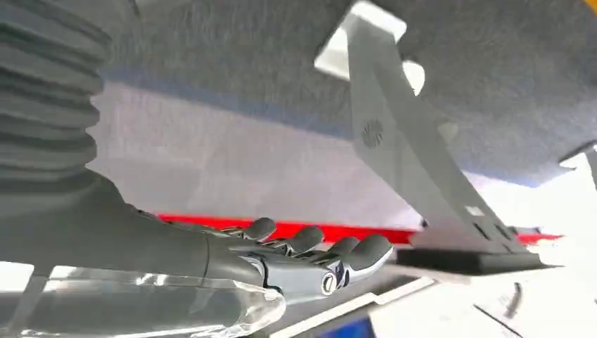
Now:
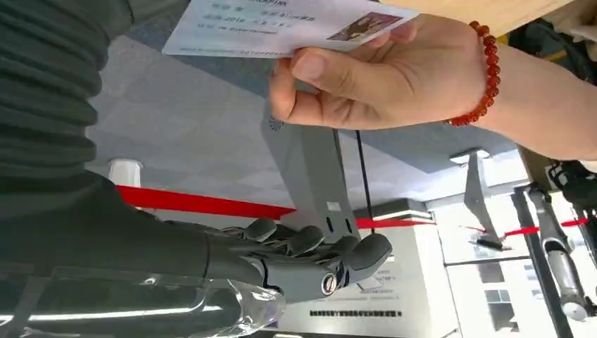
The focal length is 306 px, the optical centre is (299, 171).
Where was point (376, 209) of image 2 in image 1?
hidden
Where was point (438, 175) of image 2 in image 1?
[548, 189]
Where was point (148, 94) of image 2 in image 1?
[228, 161]
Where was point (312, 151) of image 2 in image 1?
[425, 154]
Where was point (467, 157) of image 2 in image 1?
[582, 156]
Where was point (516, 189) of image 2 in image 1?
out of view
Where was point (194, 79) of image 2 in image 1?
[269, 134]
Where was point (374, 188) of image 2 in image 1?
hidden
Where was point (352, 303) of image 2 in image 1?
out of view
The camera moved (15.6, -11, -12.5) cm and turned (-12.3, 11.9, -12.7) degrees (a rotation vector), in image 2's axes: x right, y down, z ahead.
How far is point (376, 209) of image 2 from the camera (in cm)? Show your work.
In image 1: hidden, so can't triangulate
Estimated depth ≈ 507.6 cm
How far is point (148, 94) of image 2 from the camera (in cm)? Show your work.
In image 1: (228, 161)
Lens distortion: small
Without the rotation = (228, 161) rotated by (12.3, -11.9, 12.7) degrees = (165, 66)
Disparity in y = 66 - 94 = -28 px
Pixels from centre = 66 - 171 = -105 px
Depth = (focal length × move down - pixels from centre × move ahead) / disparity = (306 × (-11) - (-105) × (-12.5)) / (-28) = (-3366 - 1312.5) / (-28) = -4678.5 / (-28) = 167.1 cm
